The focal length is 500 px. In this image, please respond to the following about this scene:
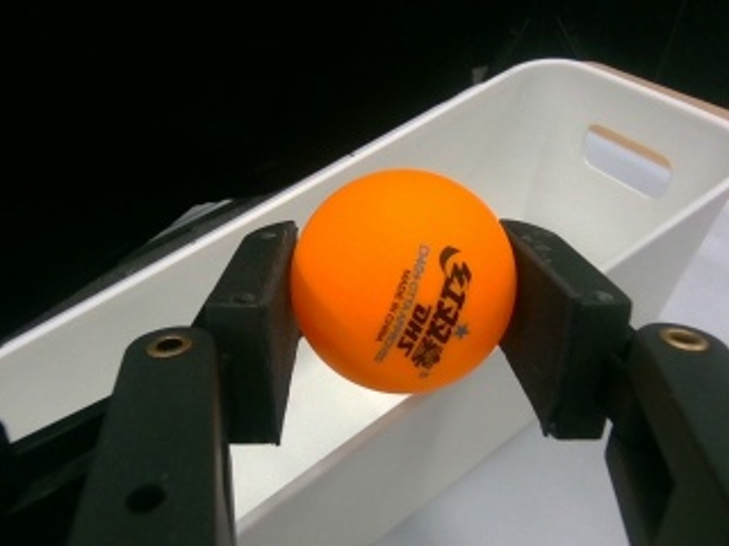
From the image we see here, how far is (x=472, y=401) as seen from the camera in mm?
147

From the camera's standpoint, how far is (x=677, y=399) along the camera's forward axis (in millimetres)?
62

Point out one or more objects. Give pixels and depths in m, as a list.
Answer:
- bin (634, 103): 0.193 m

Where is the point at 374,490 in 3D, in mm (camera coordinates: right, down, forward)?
(3, 65, 146)

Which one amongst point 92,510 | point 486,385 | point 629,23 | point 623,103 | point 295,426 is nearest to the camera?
point 92,510

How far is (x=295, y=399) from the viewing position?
0.237m

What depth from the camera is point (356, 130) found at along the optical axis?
1.081 metres

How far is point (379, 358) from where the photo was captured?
8.6cm

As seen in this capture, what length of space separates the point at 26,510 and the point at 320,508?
83 mm

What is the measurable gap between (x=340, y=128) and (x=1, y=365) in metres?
0.944

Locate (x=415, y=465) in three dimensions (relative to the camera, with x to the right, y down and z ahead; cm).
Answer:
(1.6, 6.0, 15.5)

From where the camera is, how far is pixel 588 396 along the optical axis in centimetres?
8.1

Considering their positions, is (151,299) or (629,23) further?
(629,23)

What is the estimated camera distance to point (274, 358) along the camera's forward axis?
0.080m

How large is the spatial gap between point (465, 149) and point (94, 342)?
6.62 inches

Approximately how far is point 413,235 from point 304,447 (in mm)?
165

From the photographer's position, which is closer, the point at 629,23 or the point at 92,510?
the point at 92,510

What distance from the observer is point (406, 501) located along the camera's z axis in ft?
0.571
